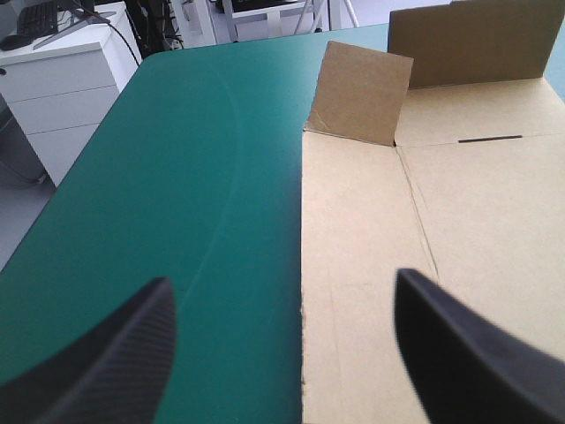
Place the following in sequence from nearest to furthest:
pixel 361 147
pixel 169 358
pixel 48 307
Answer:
pixel 169 358 < pixel 48 307 < pixel 361 147

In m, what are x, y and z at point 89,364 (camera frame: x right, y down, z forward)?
(-0.033, 0.030, 0.077)

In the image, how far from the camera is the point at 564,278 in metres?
0.311

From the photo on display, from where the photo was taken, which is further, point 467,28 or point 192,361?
point 467,28

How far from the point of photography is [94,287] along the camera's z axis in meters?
0.366

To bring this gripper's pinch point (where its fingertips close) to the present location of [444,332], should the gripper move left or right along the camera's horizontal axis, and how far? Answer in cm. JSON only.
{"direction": "right", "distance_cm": 3.0}

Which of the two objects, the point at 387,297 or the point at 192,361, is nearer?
the point at 387,297

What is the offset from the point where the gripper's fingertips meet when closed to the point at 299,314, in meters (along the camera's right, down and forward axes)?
(0.013, 0.059, 0.198)

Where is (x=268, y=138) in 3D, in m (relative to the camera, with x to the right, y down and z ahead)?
(-0.012, -0.060, 0.504)

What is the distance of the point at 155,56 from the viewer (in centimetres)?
74.8

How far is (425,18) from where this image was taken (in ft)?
1.431

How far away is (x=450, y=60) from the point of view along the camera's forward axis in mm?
484

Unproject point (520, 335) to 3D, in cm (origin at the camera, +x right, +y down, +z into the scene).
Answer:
(15.4, 9.3, 28.3)

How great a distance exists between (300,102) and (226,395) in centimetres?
37.6

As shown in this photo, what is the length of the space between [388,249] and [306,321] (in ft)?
0.347

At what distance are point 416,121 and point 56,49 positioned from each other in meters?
1.355

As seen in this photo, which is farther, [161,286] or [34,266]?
[34,266]

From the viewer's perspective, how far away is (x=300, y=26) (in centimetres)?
271.0

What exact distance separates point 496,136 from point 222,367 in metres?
0.345

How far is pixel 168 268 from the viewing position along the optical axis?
370mm

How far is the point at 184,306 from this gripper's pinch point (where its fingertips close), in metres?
0.028

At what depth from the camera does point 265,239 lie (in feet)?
1.245

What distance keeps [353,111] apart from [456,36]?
0.146 metres

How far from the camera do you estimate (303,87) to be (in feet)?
1.931

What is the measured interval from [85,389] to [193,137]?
47.5 centimetres

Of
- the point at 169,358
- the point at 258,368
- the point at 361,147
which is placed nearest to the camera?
the point at 169,358

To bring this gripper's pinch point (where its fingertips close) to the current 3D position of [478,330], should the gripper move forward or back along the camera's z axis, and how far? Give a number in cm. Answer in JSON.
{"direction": "back", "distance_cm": 3.6}
